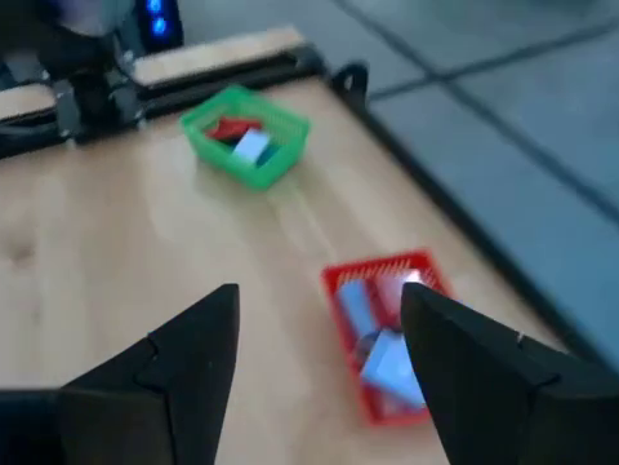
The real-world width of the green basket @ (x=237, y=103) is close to 0.163 metres.
